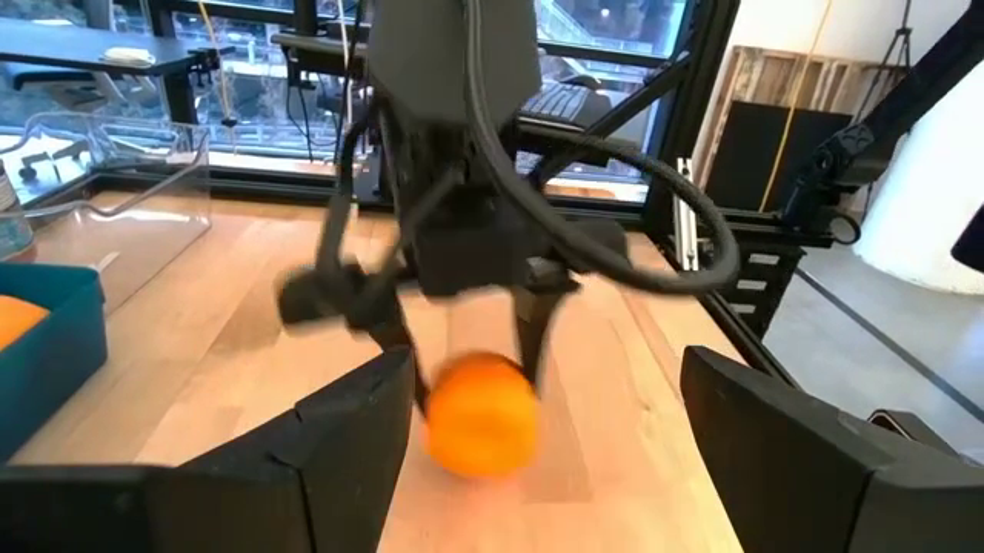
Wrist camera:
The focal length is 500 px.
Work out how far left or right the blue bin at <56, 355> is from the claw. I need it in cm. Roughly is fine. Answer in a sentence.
The left-right offset of the blue bin at <56, 355> with respect to the end effector is 29cm left.
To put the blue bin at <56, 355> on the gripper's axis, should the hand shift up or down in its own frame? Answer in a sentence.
In the gripper's own frame, the vertical direction toward the blue bin at <56, 355> is down.
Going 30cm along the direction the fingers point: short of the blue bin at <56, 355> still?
no
